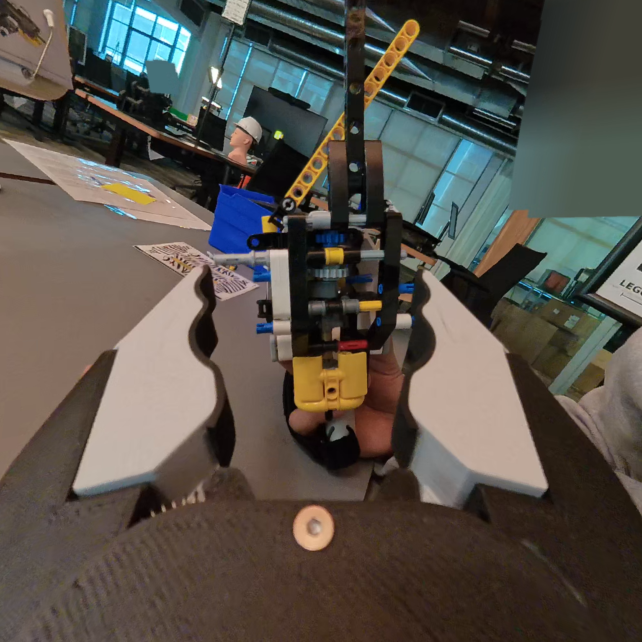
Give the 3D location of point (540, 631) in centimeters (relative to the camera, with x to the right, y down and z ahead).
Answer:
(2.7, 3.7, 4.4)

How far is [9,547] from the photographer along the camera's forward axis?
5.4 cm

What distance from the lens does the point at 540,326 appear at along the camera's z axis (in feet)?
13.433

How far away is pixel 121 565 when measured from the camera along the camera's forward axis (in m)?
0.049

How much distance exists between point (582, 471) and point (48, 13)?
0.607 metres

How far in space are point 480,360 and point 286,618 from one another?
67 millimetres

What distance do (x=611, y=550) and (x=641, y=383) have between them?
0.211 metres

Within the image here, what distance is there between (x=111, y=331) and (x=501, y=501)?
299mm

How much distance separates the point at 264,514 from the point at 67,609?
0.026 m

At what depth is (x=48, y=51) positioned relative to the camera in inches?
14.38

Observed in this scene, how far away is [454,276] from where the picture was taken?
2237 mm

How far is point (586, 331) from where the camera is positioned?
3.961 meters

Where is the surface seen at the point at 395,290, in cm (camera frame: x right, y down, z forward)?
(3.5, -1.6, 15.7)

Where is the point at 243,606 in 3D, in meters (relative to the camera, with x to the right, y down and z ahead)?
(-0.010, 0.036, 0.046)

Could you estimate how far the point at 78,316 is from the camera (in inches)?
10.80

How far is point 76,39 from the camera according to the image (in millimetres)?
3208

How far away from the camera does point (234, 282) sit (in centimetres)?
48.0
